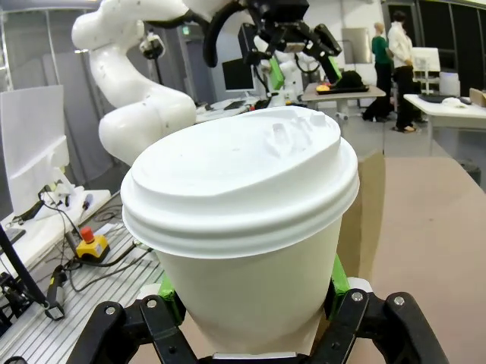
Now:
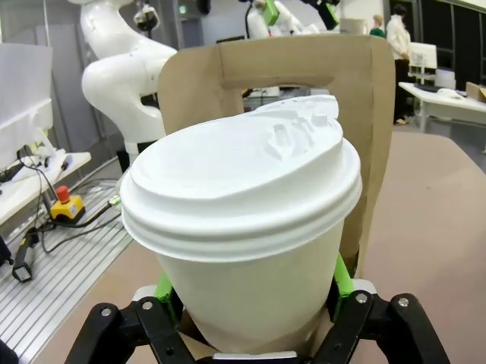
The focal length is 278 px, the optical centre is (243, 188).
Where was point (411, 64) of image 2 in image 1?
[414, 70]
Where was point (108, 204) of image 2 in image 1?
[133, 244]
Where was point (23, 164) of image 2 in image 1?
[43, 202]
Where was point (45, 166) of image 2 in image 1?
[66, 205]
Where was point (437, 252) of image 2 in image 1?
[436, 286]
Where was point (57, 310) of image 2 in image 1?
hidden
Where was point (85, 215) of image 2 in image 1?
[110, 253]
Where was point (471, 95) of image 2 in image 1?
[475, 101]
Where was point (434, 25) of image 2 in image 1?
[434, 27]
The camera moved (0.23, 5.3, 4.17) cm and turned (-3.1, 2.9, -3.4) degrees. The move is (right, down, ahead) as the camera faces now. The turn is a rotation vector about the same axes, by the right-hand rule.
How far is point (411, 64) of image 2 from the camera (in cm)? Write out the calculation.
In image 1: (414, 70)
Lens distortion: too large to triangulate
Estimated depth: about 350.2 cm
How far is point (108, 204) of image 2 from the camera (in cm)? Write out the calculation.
In image 1: (133, 244)
Lens distortion: too large to triangulate
Estimated depth: about 62.6 cm
